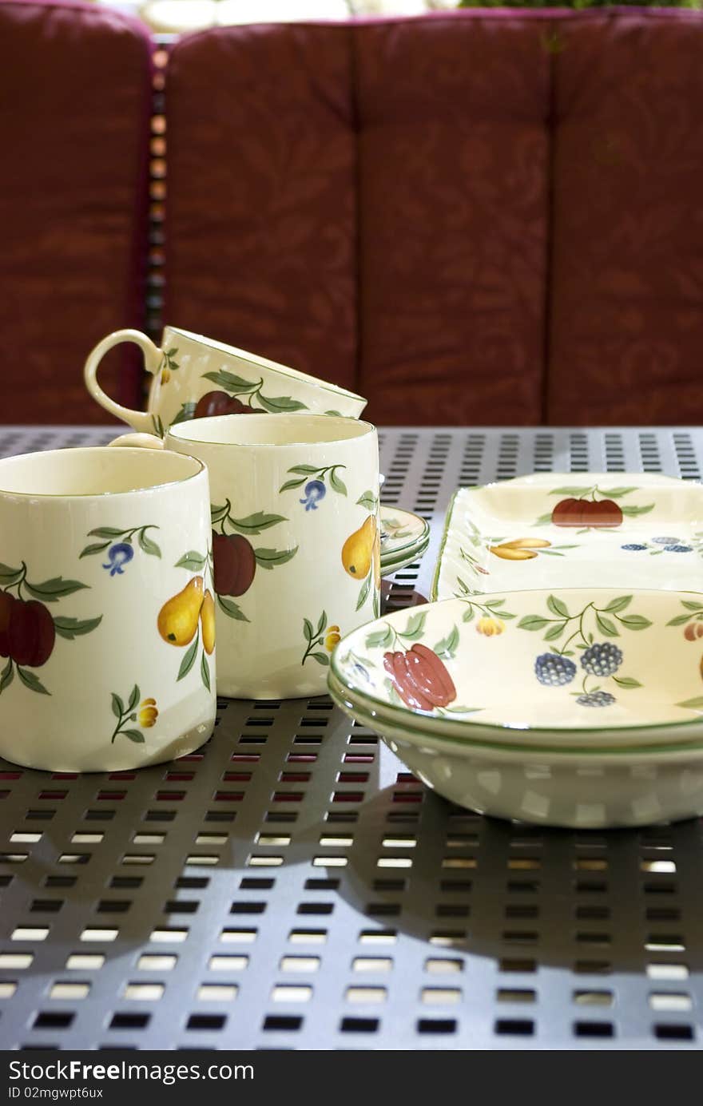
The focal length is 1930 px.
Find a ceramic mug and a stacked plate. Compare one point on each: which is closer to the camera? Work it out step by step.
Ceramic mug: at (286, 543), depth ≈ 69.1 cm
Stacked plate: at (401, 539), depth ≈ 82.0 cm
Depths: 69.1 < 82.0
Closer: ceramic mug
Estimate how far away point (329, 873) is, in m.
0.597
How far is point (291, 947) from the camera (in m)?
0.567
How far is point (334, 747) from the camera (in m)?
0.669
